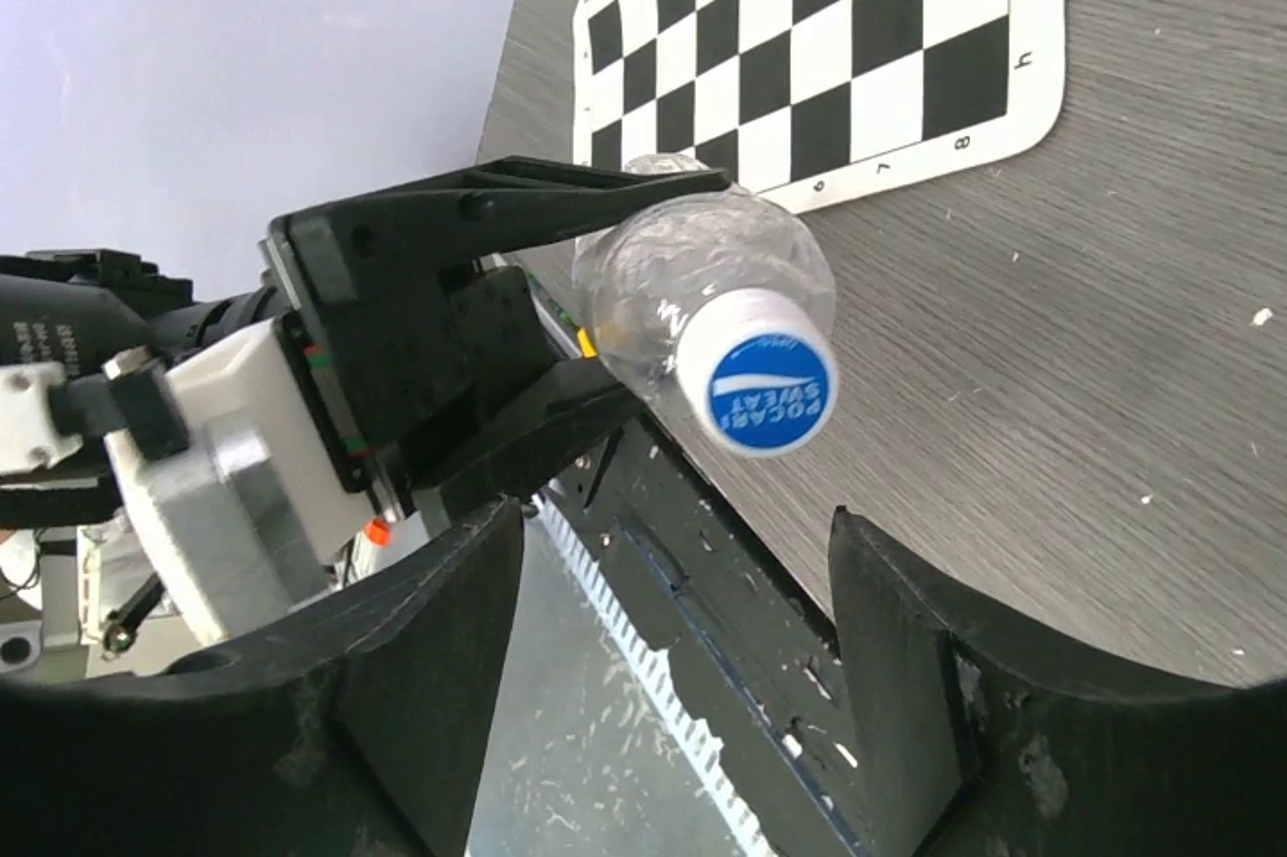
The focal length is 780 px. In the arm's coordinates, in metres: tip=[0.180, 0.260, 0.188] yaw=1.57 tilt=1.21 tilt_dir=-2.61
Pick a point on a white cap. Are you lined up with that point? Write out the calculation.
White cap: pixel (759, 377)
Where the gripper would land if lowered vertically: (1102, 504)
Error right in the picture ≈ 0.009 m (as if seen from straight overhead; perspective puts the point's pixel left of the landing spot)
Error up in the picture ≈ 0.028 m
Picture right, in the arm's axes = (cos(yaw), sin(yaw)) = (cos(1.57), sin(1.57)) = (0.001, 1.000)
Picture up, in the arm's axes = (-sin(yaw), cos(yaw)) = (-1.000, 0.001)
Move = error right × picture right + error up × picture up = 0.009 × (0.001, 1.000) + 0.028 × (-1.000, 0.001) = (-0.028, 0.009) m
New position = tip + move = (0.180, 0.260) + (-0.028, 0.009) = (0.152, 0.269) m
Distance to move = √((-0.028)² + 0.009²) = 0.029 m
Lined up (within 0.02 m)? 0.029 ≥ 0.02, so no
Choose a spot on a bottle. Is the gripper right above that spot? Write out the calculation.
Bottle: pixel (707, 285)
Where the gripper would land if lowered vertically: (1102, 504)
Error right in the picture ≈ -0.016 m
Error up in the picture ≈ 0.052 m
Picture right, in the arm's axes = (cos(yaw), sin(yaw)) = (cos(1.57), sin(1.57)) = (0.001, 1.000)
Picture up, in the arm's axes = (-sin(yaw), cos(yaw)) = (-1.000, 0.001)
Move = error right × picture right + error up × picture up = -0.016 × (0.001, 1.000) + 0.052 × (-1.000, 0.001) = (-0.052, -0.016) m
New position = tip + move = (0.180, 0.260) + (-0.052, -0.016) = (0.128, 0.244) m
Distance to move = √((-0.052)² + (-0.016)²) = 0.054 m
Lined up (within 0.02 m)? 0.054 ≥ 0.02, so no
